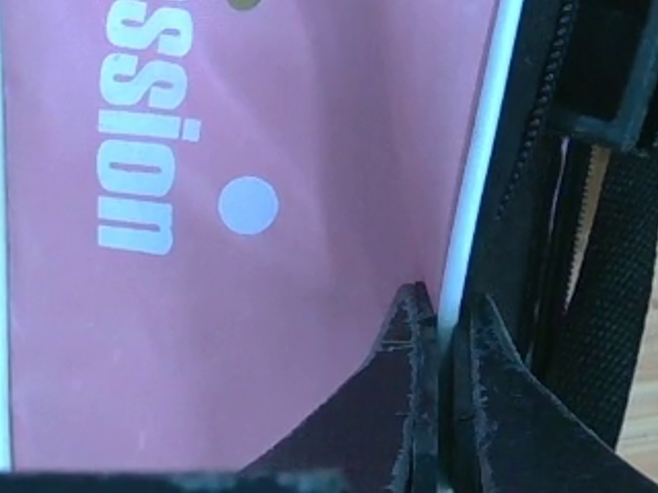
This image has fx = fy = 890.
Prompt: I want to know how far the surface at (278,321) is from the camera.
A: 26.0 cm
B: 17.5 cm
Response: B

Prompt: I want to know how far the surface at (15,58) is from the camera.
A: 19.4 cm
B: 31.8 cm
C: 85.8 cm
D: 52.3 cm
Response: A

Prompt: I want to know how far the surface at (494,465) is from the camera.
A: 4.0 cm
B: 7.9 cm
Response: B

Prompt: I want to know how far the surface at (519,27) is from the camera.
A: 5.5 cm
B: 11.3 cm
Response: B

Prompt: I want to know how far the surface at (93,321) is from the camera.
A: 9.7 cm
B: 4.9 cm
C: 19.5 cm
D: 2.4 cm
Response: C

